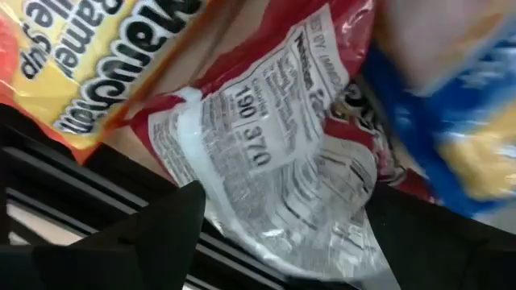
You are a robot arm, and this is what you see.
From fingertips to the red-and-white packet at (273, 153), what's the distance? 3.4 centimeters
